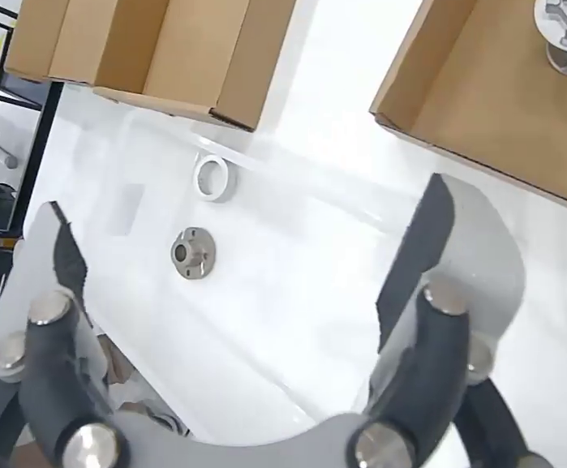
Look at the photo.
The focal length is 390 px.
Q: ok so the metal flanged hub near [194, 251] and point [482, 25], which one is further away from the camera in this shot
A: The metal flanged hub near [194, 251]
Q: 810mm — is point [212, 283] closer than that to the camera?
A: Yes
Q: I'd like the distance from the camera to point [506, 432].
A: 85mm
